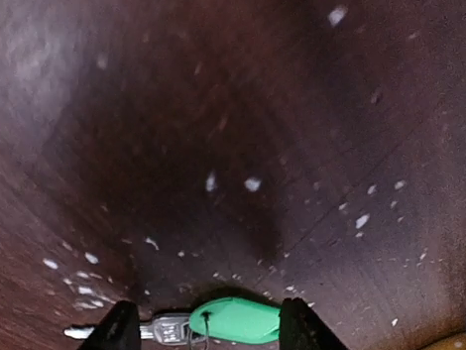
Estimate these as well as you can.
Operator: Along the approach direction, how far is the green-tagged key past the fingertips in centimeters?
Robot: 1.2
Operator: To get the tool pointing straight at the green-tagged key, which way do I go and by how much in centimeters? Positive means left and down.
Robot: (-1.1, +1.8)
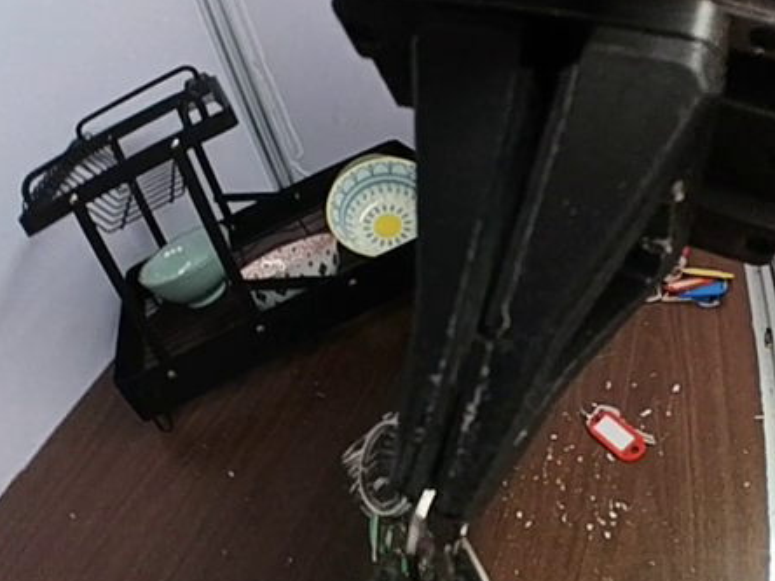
Operator: Along the approach direction, how far is the red key tag past the fingertips in centimeters?
Robot: 25.6
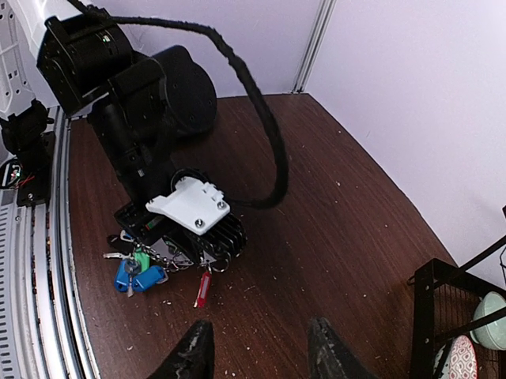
Operator: Along the approach direction, how far is the red-tagged key past the fingertips in centimeters?
Robot: 18.6
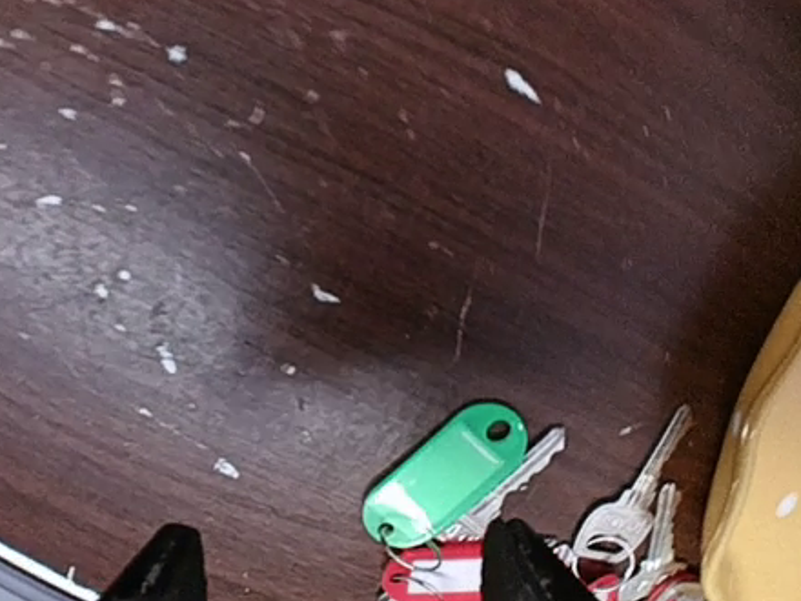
Operator: Along the approach direction, how far is the green-tagged key past the fingertips in centimeters?
Robot: 4.7
